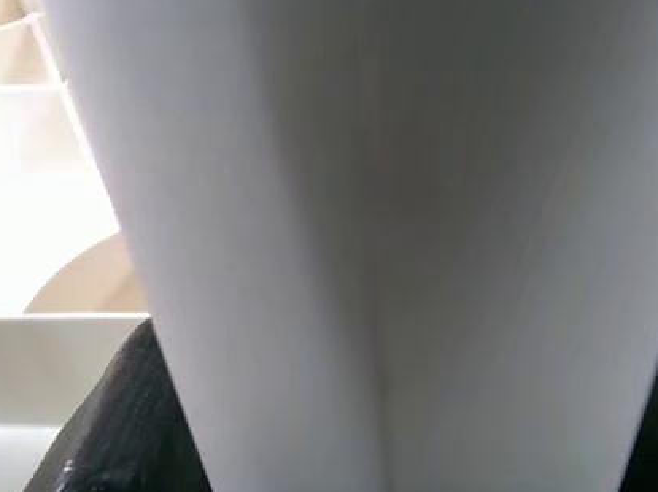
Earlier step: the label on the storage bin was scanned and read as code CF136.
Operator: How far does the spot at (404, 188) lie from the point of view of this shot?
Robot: 4.2cm.
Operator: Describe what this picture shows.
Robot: A large, smooth surface fills most of the close-up view, with a bright area of white and beige shapes to the left and dark parts at the lower edges.
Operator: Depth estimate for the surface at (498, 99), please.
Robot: 3.9cm.
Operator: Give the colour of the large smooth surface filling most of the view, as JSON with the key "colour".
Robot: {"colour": "grey"}
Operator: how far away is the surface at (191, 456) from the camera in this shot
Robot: 6.3cm.
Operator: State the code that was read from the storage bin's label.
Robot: The code read from the label was CF136.
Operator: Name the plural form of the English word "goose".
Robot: The plural of "goose" is "geese".
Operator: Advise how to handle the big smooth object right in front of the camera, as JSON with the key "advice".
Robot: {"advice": "Back the camera away slowly to see the whole object before choosing a grip, and avoid scraping its smooth surface."}
